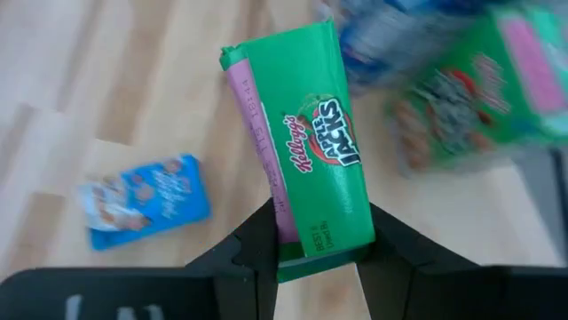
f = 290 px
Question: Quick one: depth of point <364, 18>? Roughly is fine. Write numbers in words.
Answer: one hundred seventy-three millimetres

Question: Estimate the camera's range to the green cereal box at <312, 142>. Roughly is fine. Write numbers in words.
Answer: eighty-one millimetres

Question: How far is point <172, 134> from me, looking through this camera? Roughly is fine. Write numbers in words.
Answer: three hundred seventy-four millimetres

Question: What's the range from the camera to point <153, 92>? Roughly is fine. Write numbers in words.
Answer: three hundred eighty-two millimetres

